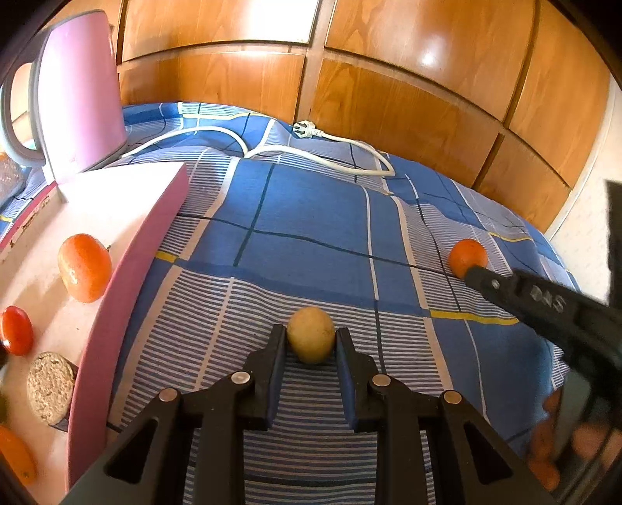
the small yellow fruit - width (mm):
24
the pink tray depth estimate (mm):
99
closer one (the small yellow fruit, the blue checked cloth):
small yellow fruit
